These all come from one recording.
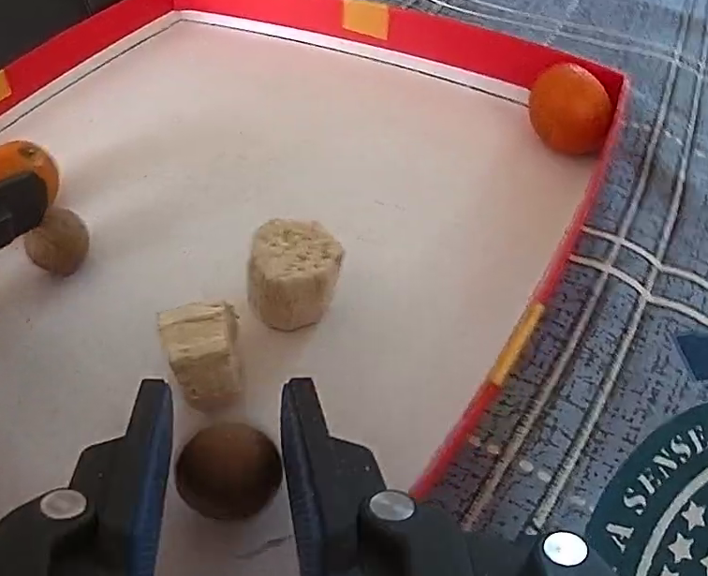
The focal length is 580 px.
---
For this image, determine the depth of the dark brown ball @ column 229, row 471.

~4.4 in.

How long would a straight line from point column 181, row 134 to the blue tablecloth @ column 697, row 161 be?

~8.6 in.

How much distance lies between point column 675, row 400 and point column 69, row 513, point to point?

~5.9 in.

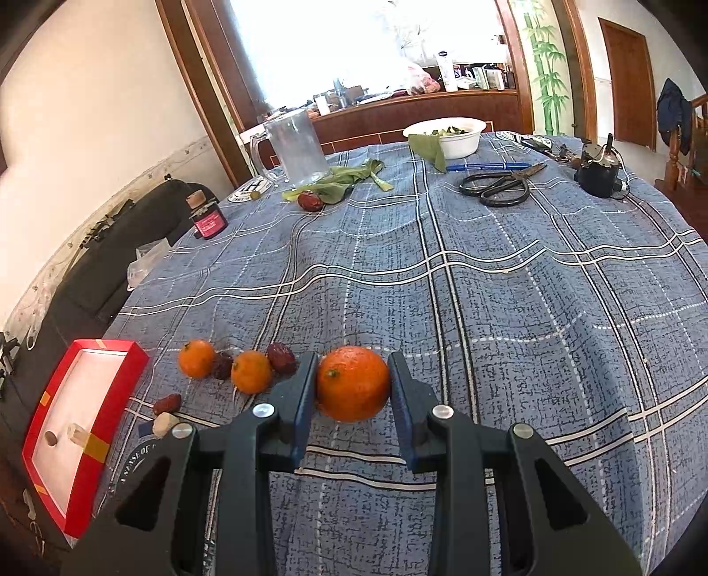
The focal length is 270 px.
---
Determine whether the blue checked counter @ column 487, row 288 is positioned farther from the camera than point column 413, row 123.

No.

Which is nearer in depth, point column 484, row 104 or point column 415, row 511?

Point column 415, row 511.

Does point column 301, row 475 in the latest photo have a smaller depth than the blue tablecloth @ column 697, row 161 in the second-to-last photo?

Yes.

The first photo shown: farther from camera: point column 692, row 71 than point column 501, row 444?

Yes.

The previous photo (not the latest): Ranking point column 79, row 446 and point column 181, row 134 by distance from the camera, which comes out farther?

Point column 181, row 134.

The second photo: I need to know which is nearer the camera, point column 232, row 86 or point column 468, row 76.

Point column 468, row 76.

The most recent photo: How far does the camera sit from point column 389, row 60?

~28.8 in.

